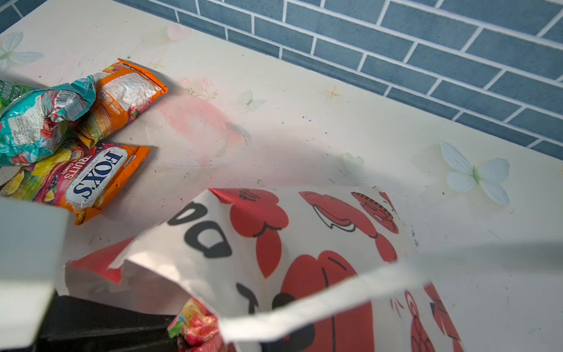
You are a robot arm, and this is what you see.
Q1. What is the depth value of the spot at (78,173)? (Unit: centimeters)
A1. I'd say 29.3 cm.

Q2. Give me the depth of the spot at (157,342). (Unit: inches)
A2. It's about 4.9 in away.

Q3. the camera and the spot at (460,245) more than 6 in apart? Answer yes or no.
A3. yes

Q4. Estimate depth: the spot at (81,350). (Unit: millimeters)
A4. It's roughly 108 mm from the lens.

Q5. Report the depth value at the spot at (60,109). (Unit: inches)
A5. Roughly 11.4 in from the viewpoint.

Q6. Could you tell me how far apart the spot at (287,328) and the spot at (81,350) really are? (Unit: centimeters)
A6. Best guess: 10.4 cm.

